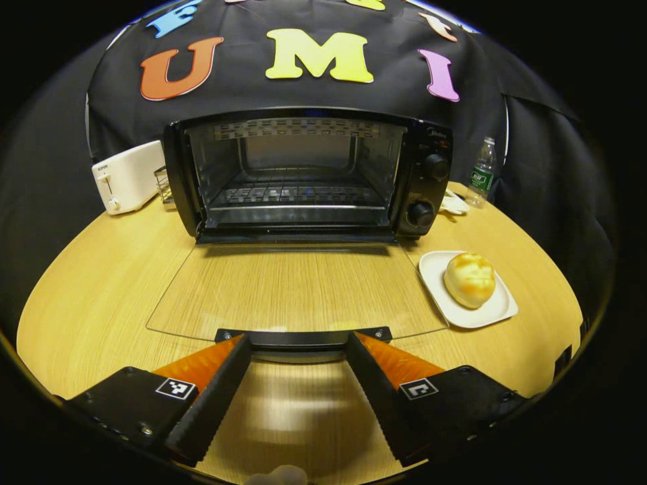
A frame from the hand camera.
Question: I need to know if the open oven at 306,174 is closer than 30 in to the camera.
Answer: Yes

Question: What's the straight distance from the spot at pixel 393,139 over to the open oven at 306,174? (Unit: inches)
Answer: Approx. 7.7 in

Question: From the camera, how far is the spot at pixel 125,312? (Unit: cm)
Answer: Approx. 15.7 cm

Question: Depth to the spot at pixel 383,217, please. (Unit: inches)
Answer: Approx. 10.6 in

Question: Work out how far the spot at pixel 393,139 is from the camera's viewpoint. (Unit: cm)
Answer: Approx. 21.5 cm

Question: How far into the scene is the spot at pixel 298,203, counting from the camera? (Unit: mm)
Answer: Approx. 287 mm

